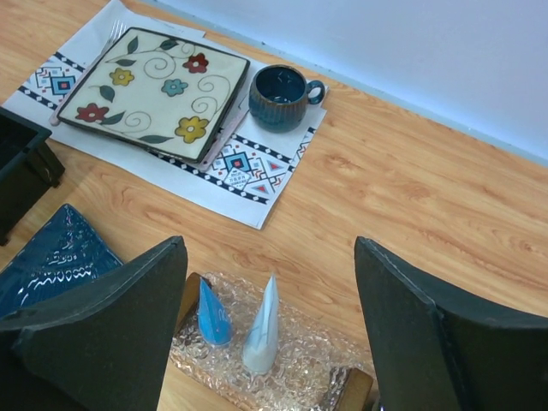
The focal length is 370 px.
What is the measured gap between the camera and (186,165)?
0.50 meters

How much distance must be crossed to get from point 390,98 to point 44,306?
1.993 ft

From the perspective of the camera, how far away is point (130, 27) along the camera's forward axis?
0.59 meters

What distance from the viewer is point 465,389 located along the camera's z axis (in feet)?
0.22

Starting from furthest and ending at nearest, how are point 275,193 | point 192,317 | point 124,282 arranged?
point 275,193 → point 192,317 → point 124,282

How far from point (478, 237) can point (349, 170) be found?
7.51 inches

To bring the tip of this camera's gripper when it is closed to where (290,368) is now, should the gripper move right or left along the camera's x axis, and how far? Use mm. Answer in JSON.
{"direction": "right", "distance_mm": 24}

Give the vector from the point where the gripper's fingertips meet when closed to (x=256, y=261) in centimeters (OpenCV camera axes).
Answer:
(-1.4, 5.0, 29.6)

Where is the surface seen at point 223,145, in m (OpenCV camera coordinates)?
(-0.071, -0.084, 0.518)

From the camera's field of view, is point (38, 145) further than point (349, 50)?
No

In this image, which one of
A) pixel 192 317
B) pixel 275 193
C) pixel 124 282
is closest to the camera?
pixel 124 282

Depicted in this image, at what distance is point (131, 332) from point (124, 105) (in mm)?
497

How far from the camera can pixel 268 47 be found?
0.65 meters

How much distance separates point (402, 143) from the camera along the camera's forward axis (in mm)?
552

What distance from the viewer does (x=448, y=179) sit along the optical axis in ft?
1.73

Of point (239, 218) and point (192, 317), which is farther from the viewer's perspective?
point (239, 218)

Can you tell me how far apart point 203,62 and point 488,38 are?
0.41 meters

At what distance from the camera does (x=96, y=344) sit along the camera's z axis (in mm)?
76

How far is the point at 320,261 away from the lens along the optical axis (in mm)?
452

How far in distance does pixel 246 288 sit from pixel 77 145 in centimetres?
30.4

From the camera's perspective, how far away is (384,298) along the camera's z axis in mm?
114

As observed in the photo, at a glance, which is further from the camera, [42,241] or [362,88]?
[362,88]

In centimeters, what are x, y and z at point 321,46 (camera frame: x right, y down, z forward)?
(7.8, -26.2, 60.4)

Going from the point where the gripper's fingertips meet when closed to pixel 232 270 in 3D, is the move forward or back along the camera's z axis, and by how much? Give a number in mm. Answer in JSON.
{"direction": "forward", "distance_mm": 288}

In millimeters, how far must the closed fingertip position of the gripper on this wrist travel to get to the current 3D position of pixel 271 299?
110

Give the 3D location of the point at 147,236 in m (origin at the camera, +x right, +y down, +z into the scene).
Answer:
(-0.154, 0.038, 0.447)

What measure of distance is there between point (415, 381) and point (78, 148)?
20.44 inches
